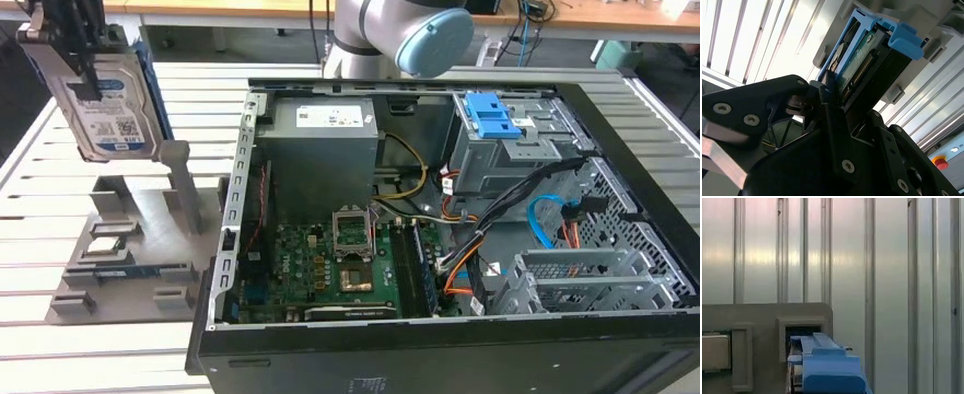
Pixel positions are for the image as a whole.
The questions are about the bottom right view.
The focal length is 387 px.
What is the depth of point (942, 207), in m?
0.357
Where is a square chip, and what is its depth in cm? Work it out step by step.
Pixel: (710, 351)
Opposite edges: (710, 333), (710, 372)
Span in the image = 372 - 333 = 39 px
Actual span ≈ 3.3 cm
Distance = focal length × actual span / span in the image = 387 × 3.3 / 39 = 32.7 cm
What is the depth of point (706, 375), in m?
0.339
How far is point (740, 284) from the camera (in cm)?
35.2
